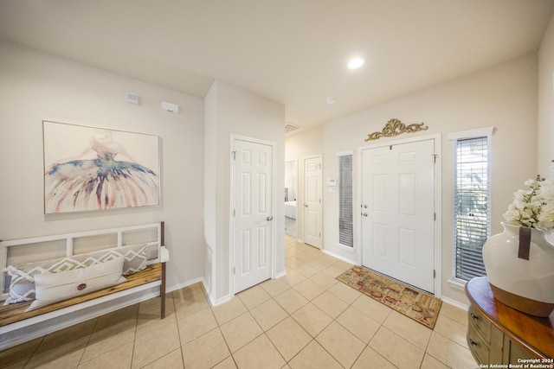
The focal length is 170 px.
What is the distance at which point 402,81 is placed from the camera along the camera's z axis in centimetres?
213

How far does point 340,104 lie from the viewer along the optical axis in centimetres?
276

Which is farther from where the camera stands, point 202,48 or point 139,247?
point 139,247

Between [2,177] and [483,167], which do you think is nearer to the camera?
[2,177]

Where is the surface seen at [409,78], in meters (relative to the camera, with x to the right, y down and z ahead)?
(1.61, -1.29, 2.06)

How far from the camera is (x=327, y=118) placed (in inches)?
131

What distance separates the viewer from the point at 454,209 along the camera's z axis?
207 cm

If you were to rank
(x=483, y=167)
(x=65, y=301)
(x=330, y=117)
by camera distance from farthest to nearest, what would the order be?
1. (x=330, y=117)
2. (x=483, y=167)
3. (x=65, y=301)

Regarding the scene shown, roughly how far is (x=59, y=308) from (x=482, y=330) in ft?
9.91

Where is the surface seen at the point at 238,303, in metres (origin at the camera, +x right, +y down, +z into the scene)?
(-0.48, 1.48, 2.11)

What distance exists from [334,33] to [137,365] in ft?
10.6

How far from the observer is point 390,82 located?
215 cm

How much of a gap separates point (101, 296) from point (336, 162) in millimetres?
3618

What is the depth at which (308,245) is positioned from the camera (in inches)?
155

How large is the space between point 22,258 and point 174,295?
1.44 m

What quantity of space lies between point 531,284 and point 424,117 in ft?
6.95

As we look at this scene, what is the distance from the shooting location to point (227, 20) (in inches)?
53.5

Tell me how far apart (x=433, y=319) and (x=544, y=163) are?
179 centimetres

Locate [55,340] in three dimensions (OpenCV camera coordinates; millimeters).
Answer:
(-2073, 1468, 1596)

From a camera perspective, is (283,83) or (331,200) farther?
(331,200)

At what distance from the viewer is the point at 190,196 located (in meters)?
2.46

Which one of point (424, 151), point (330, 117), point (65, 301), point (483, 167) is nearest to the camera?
point (65, 301)

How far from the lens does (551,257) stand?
85 cm
